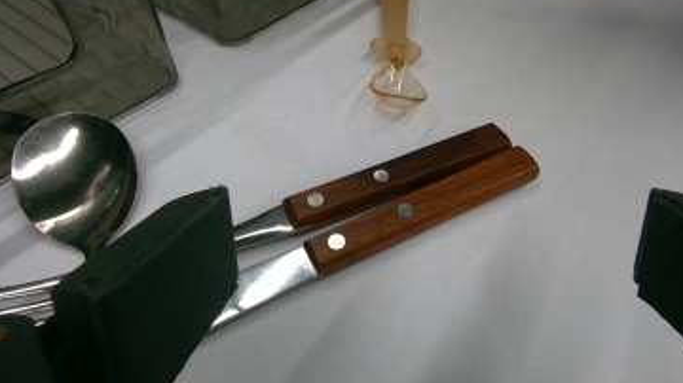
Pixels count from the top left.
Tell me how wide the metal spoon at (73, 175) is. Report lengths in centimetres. 4.1 cm
